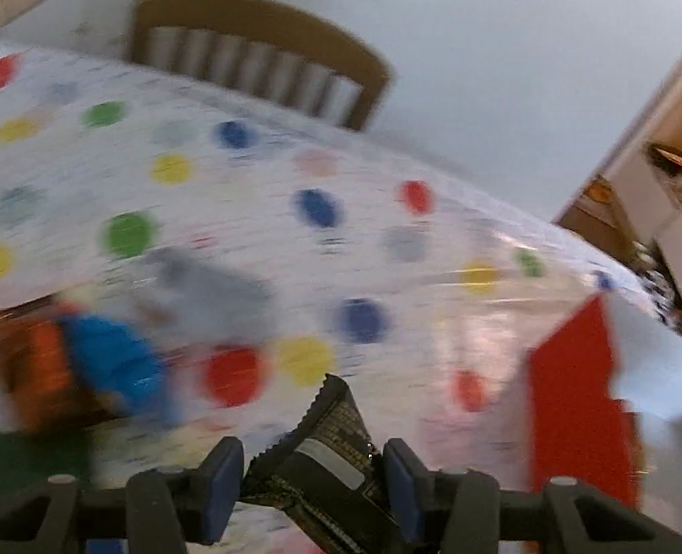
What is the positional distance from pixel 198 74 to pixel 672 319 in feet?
7.833

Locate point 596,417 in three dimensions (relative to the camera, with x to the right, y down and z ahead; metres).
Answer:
(0.192, 0.099, 0.328)

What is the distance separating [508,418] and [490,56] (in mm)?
978

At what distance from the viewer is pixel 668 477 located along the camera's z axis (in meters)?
0.431

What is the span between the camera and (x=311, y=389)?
1.133 ft

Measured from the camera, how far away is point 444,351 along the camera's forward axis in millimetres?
419

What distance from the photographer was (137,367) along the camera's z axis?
0.834 ft

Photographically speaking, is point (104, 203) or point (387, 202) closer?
point (104, 203)

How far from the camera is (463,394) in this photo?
15.58 inches

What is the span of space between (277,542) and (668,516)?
1.356 feet

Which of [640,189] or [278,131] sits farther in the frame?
[640,189]

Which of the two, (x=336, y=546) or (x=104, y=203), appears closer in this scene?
(x=336, y=546)

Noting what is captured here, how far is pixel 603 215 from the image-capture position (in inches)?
104.30

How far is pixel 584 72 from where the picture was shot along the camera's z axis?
1083 mm

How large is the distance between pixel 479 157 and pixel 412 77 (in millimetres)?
298

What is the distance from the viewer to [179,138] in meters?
0.471

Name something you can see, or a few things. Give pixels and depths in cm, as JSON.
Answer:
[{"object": "dark green packet", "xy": [21, 466], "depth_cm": 22.6}, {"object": "orange packet", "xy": [37, 366], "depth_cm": 23.0}, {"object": "black snack packet", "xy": [337, 466], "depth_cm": 13.9}, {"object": "blue packet", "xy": [119, 362], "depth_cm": 25.4}, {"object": "red box", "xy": [596, 406], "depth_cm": 33.3}, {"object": "grey packet", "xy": [209, 292], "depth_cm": 33.9}]

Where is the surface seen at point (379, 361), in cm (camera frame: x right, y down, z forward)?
(3.0, 6.5, 38.5)
